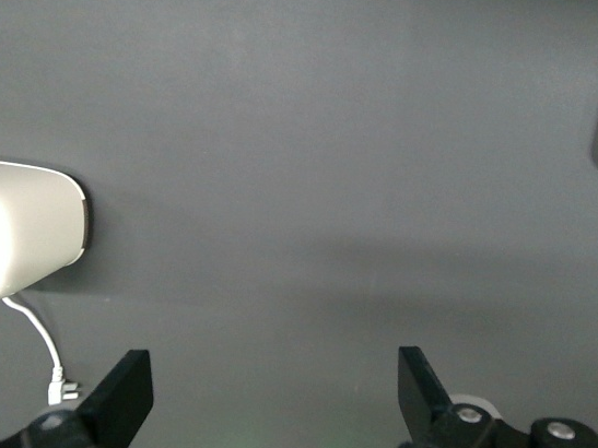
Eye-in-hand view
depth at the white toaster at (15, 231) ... 447 mm
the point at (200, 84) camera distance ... 545 mm
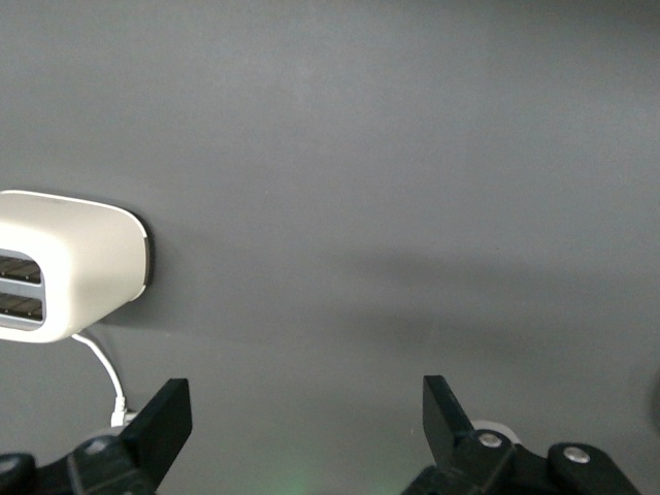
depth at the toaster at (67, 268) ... 405 mm
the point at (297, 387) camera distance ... 593 mm
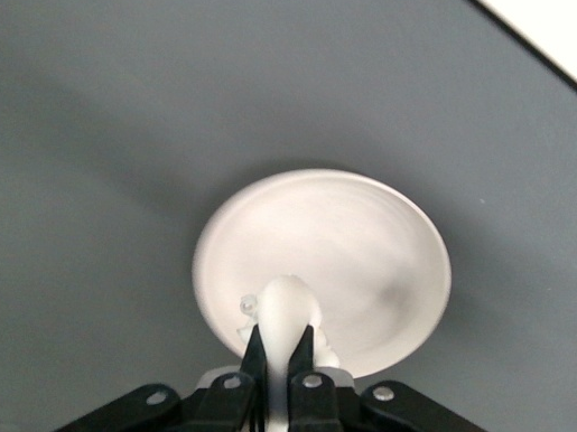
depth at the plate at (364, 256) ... 355 mm
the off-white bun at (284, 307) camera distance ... 149 mm
